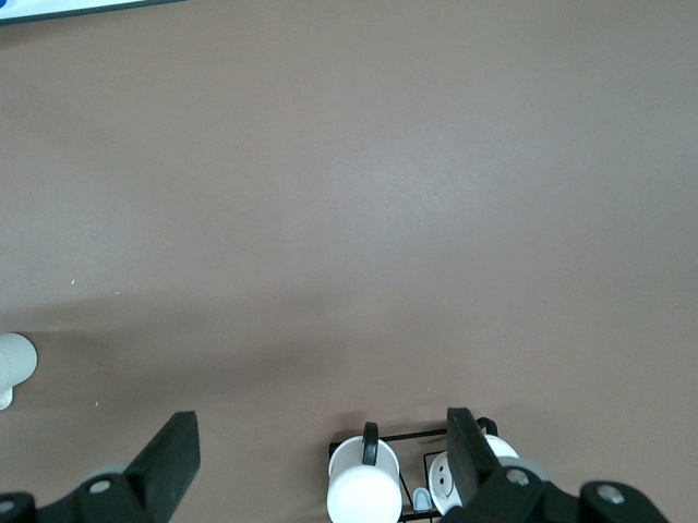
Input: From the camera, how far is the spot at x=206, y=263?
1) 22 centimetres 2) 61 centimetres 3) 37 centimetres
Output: 2)
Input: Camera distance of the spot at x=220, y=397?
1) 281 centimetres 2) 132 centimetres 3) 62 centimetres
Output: 3)
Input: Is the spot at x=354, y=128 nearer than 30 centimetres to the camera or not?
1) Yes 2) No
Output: 2)
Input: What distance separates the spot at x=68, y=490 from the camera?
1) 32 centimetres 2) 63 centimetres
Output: 2)
